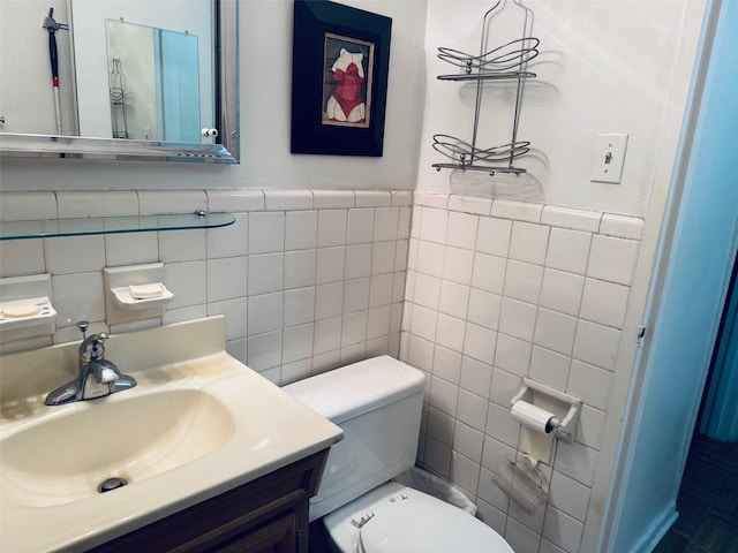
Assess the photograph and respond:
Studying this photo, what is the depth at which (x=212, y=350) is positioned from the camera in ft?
4.21

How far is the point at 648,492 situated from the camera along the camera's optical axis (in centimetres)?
170

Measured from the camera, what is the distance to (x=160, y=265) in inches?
45.8

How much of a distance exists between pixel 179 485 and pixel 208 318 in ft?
1.71

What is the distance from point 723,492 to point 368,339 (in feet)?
5.68

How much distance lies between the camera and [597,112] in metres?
1.25

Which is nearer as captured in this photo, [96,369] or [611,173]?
[96,369]

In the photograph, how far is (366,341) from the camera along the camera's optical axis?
1.69 metres

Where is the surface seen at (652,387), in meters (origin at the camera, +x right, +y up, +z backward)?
(0.79, -0.31, -1.43)

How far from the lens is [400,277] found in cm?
174

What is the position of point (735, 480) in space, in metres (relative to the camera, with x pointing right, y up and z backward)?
(1.61, -0.90, -2.26)

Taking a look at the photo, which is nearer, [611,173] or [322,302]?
[611,173]

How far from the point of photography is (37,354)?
1.03 meters

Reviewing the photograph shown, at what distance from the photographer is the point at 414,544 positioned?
4.20 feet

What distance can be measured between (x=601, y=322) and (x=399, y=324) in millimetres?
696

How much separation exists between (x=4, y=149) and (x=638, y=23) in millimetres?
1332

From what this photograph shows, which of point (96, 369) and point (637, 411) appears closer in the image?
point (96, 369)

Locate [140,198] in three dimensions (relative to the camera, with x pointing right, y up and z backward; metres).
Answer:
(-0.50, 0.17, -1.12)

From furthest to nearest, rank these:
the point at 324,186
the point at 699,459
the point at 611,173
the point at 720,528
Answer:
the point at 699,459 > the point at 720,528 > the point at 324,186 > the point at 611,173

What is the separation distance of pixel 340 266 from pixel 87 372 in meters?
0.73

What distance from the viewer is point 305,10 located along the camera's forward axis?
4.21 feet

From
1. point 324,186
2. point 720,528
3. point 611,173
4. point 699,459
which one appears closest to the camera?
point 611,173

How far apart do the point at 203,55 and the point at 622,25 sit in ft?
3.15
